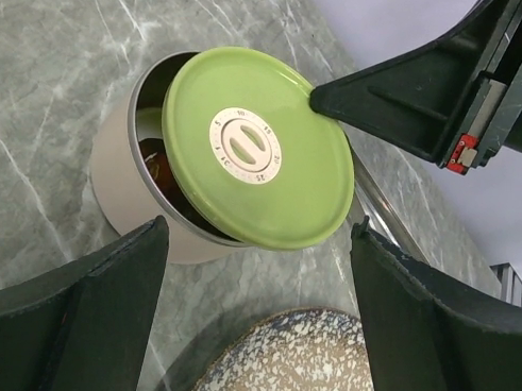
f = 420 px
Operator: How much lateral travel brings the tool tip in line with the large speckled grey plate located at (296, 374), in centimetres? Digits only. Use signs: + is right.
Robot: +2.0
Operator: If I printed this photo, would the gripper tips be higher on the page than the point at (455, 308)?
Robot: yes
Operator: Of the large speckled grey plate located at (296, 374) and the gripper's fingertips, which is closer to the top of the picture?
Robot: the gripper's fingertips
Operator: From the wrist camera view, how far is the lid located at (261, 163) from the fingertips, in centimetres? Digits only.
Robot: 6.9
